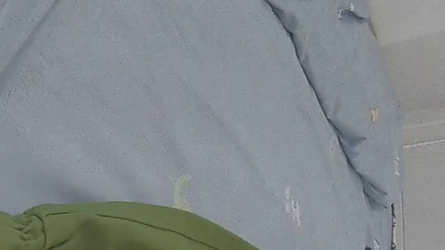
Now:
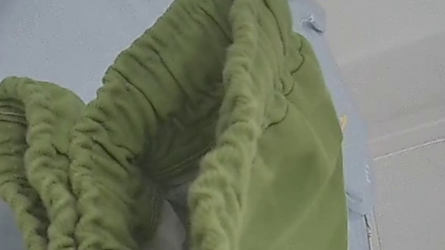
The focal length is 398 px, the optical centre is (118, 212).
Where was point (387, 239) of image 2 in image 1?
[411, 230]
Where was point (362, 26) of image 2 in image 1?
[412, 4]
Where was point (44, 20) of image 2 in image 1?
[53, 70]
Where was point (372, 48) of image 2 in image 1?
[421, 28]
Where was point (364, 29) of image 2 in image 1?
[414, 7]
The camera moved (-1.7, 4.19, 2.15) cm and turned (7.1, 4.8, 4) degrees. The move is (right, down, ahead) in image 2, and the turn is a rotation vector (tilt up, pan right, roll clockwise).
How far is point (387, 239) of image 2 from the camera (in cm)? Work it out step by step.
Match in image 1: (411, 230)
Lens distortion: too large to triangulate
Depth by eye ≈ 99.8 cm
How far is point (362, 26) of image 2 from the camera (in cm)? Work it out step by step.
Match in image 1: (412, 4)
Lens distortion: too large to triangulate
Depth by eye ≈ 137.6 cm
